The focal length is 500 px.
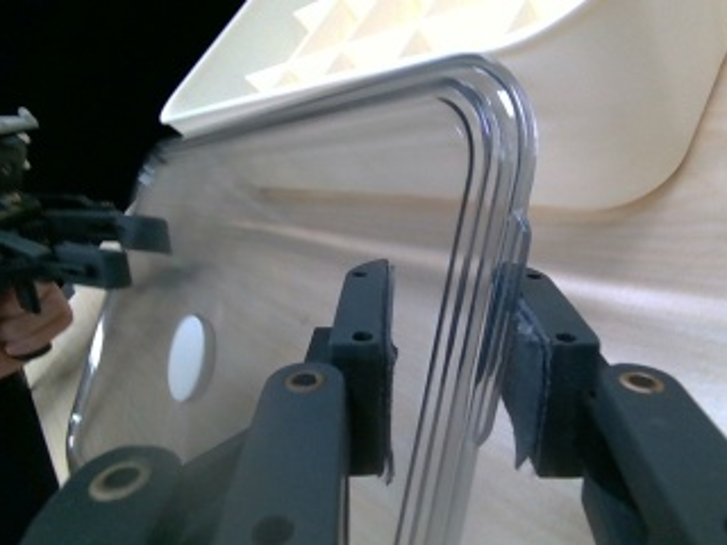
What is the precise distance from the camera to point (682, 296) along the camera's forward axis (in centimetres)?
13.1

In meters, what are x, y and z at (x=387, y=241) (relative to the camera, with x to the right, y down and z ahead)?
(0.011, -0.014, 0.222)

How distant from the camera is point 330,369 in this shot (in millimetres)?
73

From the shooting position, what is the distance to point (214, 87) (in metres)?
0.33

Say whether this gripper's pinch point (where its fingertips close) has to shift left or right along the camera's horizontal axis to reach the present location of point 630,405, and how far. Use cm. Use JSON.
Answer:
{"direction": "right", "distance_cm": 1.8}

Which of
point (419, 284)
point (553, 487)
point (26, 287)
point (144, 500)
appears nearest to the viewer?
point (144, 500)

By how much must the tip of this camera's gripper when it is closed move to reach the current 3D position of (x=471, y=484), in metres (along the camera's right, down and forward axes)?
(0.012, 0.051, 0.021)

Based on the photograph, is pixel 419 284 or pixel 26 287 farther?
pixel 26 287

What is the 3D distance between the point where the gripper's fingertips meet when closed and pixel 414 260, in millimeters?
96

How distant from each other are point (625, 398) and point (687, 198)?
111 mm

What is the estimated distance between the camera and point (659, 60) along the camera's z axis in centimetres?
12.2

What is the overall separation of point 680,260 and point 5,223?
0.37 meters

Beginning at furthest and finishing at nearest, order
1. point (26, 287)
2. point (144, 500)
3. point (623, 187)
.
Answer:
point (26, 287)
point (623, 187)
point (144, 500)

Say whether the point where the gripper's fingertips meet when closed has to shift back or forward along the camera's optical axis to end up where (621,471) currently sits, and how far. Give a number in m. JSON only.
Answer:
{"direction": "back", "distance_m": 0.052}

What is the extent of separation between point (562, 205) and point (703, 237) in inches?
1.72

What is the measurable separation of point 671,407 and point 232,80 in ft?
1.11

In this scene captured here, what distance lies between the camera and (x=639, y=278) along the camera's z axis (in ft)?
0.46

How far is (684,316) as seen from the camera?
5.03 inches

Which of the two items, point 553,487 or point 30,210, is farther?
point 30,210

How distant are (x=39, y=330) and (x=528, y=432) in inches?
13.86

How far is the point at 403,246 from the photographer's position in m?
0.21

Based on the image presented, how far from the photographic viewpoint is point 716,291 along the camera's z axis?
12.6 centimetres

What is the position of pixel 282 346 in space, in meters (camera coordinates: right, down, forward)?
(-0.038, 0.035, 0.237)

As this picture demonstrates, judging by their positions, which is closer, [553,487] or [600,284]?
[553,487]

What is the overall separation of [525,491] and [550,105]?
0.10 meters

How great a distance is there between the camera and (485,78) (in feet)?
0.34

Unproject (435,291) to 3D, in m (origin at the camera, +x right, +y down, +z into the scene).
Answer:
(0.028, 0.008, 0.192)
